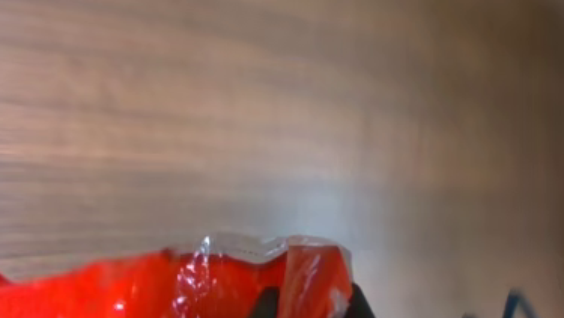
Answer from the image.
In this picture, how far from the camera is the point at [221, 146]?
Approx. 54.7 cm.
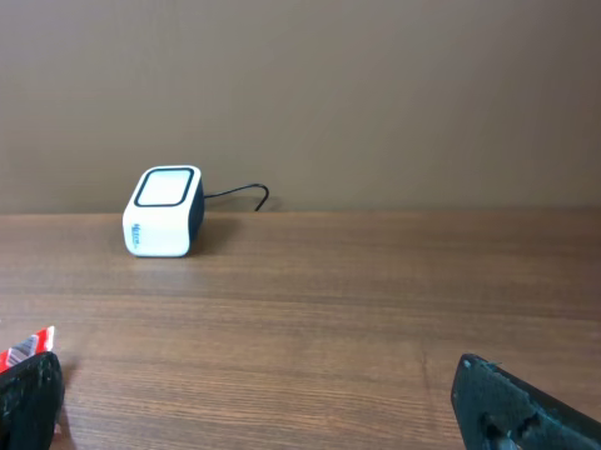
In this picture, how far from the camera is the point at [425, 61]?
Approx. 55.1 cm.
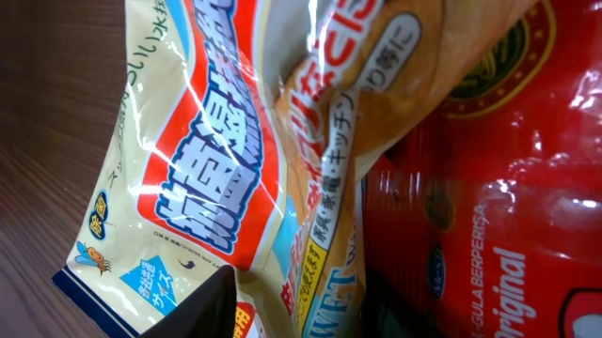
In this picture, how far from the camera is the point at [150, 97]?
Approx. 9.6 cm.
